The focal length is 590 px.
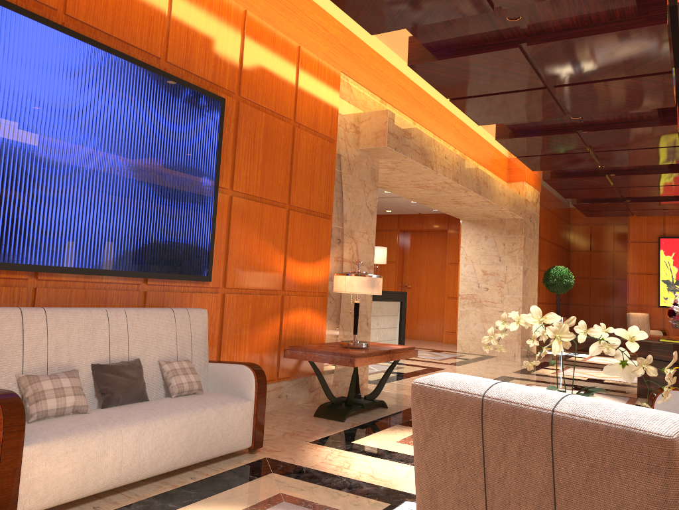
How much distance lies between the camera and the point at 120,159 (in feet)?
12.5

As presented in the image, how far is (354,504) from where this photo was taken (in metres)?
3.12

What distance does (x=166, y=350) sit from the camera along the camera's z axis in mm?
3815

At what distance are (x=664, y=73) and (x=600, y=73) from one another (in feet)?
1.87

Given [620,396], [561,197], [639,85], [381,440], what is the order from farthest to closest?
[561,197]
[620,396]
[639,85]
[381,440]

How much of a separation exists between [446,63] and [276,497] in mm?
4027

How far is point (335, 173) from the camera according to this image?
630 cm

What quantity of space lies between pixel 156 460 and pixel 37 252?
53.0 inches

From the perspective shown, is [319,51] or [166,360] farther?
[319,51]

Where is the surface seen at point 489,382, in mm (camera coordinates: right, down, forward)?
(299, 300, 1172)

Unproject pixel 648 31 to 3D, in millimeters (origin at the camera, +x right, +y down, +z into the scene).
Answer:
(2434, -1571, 4624)

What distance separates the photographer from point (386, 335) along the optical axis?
1084 centimetres

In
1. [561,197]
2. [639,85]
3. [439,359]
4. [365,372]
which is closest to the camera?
[639,85]

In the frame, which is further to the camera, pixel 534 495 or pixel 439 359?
pixel 439 359

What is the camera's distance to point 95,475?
9.41ft

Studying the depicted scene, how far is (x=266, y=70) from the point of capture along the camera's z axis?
521 centimetres

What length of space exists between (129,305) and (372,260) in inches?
140

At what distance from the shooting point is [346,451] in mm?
4122

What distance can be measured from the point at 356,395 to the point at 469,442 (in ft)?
15.2

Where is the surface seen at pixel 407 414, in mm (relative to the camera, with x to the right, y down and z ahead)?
(636, 1713, 5501)

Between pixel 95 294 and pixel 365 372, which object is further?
pixel 365 372

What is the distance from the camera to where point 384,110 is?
6.61 m

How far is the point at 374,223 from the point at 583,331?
4641mm
